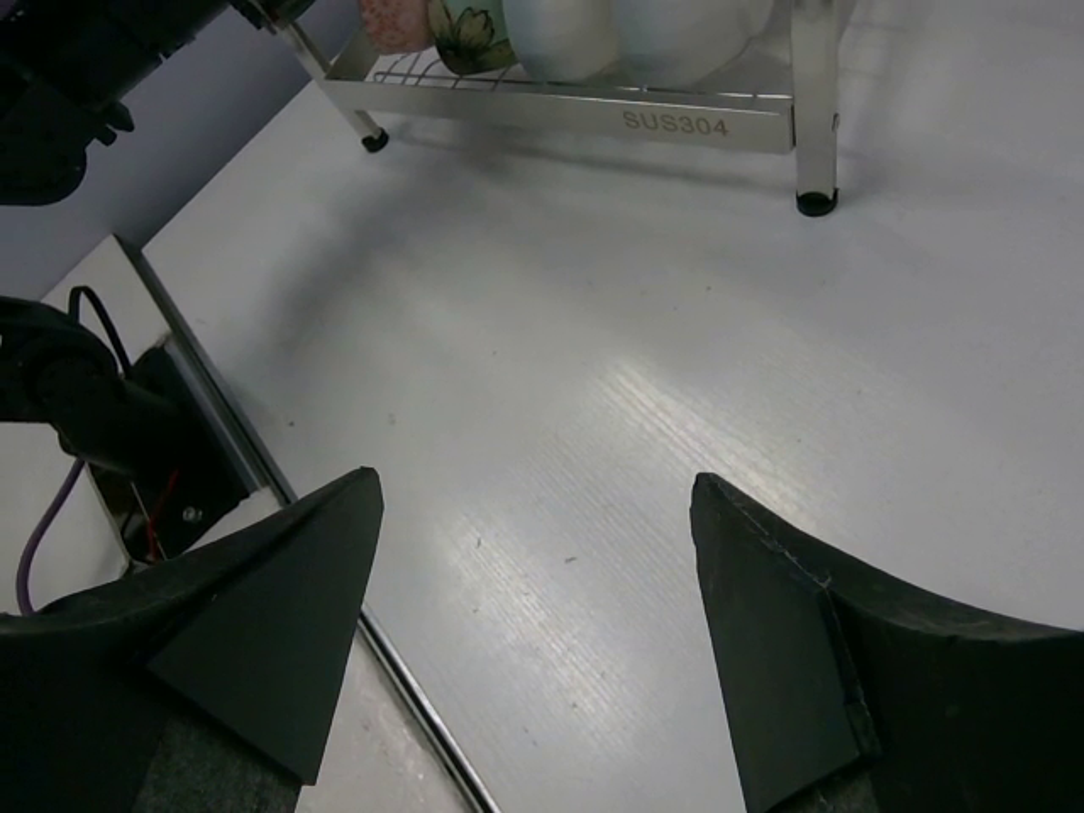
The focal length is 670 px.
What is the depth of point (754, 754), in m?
0.100
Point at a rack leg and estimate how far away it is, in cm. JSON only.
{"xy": [815, 204], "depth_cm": 38.9}
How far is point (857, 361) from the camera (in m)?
0.348
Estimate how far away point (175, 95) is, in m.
0.640
